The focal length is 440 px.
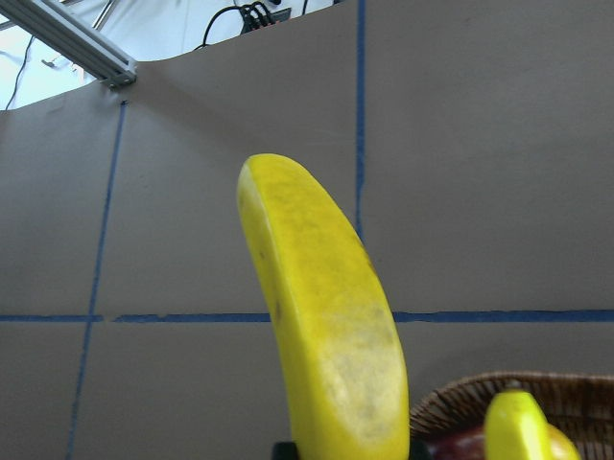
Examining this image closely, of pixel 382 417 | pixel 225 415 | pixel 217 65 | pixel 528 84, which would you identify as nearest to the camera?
pixel 382 417

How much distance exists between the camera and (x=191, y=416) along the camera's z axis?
0.504 m

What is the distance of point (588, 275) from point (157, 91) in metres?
0.615

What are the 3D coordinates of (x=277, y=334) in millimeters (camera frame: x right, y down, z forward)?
(-9, 33, 137)

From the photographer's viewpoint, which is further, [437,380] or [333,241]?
[437,380]

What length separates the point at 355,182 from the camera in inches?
19.41

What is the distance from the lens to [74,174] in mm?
721

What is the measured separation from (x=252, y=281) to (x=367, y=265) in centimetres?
38.6

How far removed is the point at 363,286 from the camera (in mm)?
137

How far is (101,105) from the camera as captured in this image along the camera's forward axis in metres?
0.739

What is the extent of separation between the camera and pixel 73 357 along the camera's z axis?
61.1cm

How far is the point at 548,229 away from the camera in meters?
0.396

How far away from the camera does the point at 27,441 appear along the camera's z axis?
0.607m

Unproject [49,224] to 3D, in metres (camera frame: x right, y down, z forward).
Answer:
(-0.417, -0.006, 0.714)

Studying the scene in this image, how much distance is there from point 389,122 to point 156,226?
0.339m

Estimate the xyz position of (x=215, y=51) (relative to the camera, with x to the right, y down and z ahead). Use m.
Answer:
(-0.137, -0.261, 0.653)

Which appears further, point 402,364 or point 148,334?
point 148,334

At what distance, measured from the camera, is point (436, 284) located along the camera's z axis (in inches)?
16.75

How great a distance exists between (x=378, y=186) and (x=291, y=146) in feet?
0.425

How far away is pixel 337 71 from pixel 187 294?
333 mm

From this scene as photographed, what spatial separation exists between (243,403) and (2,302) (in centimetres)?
49.0

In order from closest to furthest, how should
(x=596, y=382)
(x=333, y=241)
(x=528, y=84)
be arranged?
(x=333, y=241)
(x=596, y=382)
(x=528, y=84)

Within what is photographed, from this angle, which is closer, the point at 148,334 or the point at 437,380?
the point at 437,380
